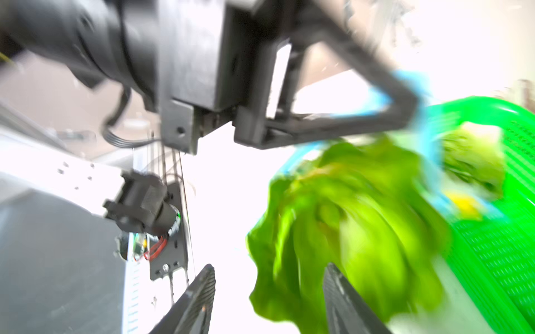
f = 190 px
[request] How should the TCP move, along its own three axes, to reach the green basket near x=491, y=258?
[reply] right: 14.3 inches; down: 7.0 inches; forward: 6.0 inches
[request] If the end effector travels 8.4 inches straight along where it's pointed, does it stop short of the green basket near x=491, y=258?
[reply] no
